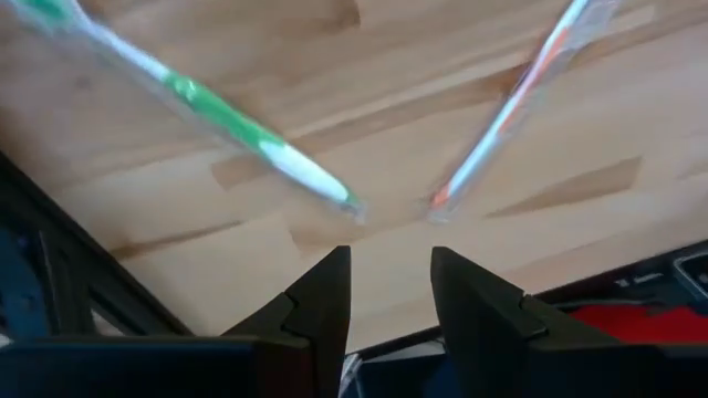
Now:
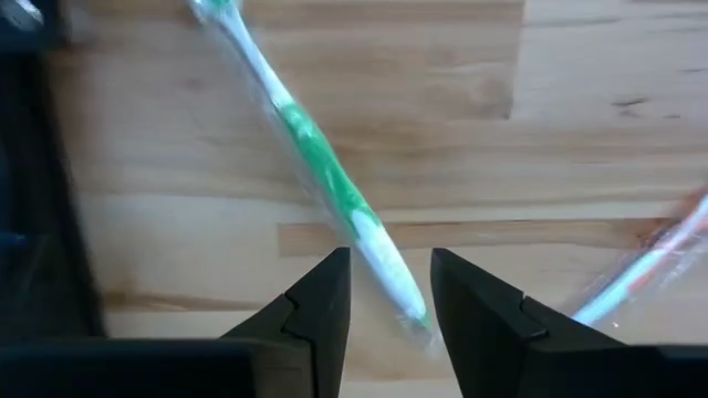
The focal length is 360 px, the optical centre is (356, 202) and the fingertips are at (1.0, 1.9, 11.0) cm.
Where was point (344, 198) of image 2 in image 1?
[247, 134]
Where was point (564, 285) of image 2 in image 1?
[455, 142]
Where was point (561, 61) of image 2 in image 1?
out of view
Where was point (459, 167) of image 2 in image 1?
[333, 78]
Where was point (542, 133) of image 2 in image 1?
[393, 27]
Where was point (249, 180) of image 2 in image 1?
[170, 141]
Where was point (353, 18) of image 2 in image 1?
out of view
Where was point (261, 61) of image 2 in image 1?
[130, 51]
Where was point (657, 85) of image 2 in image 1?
out of view
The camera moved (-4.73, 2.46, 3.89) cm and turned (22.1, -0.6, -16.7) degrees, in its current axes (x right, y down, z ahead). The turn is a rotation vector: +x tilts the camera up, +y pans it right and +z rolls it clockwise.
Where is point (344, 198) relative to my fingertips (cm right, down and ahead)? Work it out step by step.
Match in image 1: (247, 134)
Lens distortion: small
With the camera's turn undone = (247, 134) rotated by (-22.1, 0.6, 16.7) degrees = (256, 245)
Parallax in x = 256 - 344 = -88 px
Pixels from centre = 256 - 356 = -100 px
Depth = (focal length · move right - pixels from centre · move ahead) / parallax = (360 · (-4.73) - (-100) · 3.89) / (-88) = (-1702.8 - (-389)) / (-88) = -1313.8 / (-88) = 14.9 cm
Right of the camera = (x - centre x) · depth / focal length = (344 - 356) · 14.9 / 360 = -0.5 cm
Down from the camera = (y - centre y) · depth / focal length = (198 - 202) · 14.9 / 360 = -0.2 cm
From the fingertips = (right, down, depth) - fingertips = (-0.5, -0.2, 14.9) - (1.0, 1.9, 11.0) = (-1.5, -2.1, 3.9) cm
Between the fingers? no
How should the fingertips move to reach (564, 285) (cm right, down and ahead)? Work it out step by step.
Match in image 1: (455, 142)
Lens distortion: small
With the camera's turn undone = (455, 142) rotated by (-22.1, 0.6, 16.7) degrees = (454, 314)
Parallax in x = 454 - 564 = -110 px
Pixels from centre = 454 - 356 = 98 px
Depth = (focal length · move right - pixels from centre · move ahead) / parallax = (360 · (-4.73) - 98 · 3.89) / (-110) = (-1702.8 - 381.22) / (-110) = -2084.02 / (-110) = 18.9 cm
Right of the camera ≈ 11.1 cm
Down from the camera ≈ 4.4 cm
From the fingertips = (right, down, depth) - fingertips = (11.1, 4.4, 18.9) - (1.0, 1.9, 11.0) = (10.1, 2.5, 7.9) cm
Between the fingers? no
